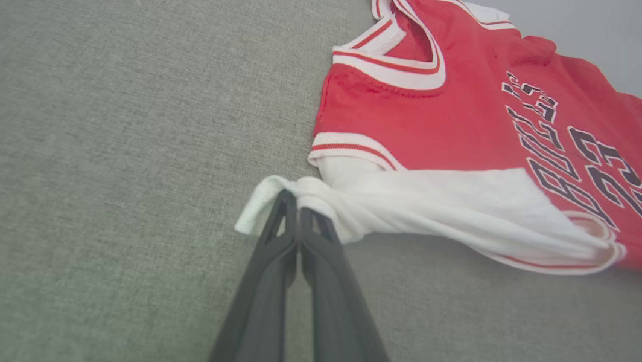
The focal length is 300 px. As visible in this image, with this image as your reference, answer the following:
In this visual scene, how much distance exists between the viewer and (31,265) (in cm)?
10.5

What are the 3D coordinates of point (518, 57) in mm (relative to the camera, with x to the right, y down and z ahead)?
(212, -134, 317)

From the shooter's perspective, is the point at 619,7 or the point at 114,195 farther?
the point at 619,7

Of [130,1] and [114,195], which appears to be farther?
[130,1]

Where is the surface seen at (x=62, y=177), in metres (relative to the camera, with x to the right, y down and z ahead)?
(-0.111, -0.001, 0.121)

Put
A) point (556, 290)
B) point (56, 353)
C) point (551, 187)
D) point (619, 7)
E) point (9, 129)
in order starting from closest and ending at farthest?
point (56, 353), point (9, 129), point (556, 290), point (551, 187), point (619, 7)

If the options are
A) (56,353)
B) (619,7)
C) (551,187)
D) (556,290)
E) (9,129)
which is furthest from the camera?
(619,7)

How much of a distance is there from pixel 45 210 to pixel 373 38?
234 mm

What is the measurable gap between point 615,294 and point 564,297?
0.05m

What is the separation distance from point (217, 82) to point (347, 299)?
0.15 metres

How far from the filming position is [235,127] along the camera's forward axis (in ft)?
0.52

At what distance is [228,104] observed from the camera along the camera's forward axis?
0.536ft

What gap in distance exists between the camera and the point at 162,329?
111mm

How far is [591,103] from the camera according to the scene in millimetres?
321

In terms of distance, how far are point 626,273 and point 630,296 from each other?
0.02 metres

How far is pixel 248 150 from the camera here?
0.502ft

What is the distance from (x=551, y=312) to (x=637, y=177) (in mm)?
195

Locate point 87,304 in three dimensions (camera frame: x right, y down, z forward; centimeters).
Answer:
(-8.8, 4.7, 10.6)

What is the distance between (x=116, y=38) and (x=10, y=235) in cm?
11.9

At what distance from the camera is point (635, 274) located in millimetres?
211

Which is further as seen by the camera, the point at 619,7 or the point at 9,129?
the point at 619,7

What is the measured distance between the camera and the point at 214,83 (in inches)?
6.60

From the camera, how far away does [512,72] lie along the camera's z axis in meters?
0.30
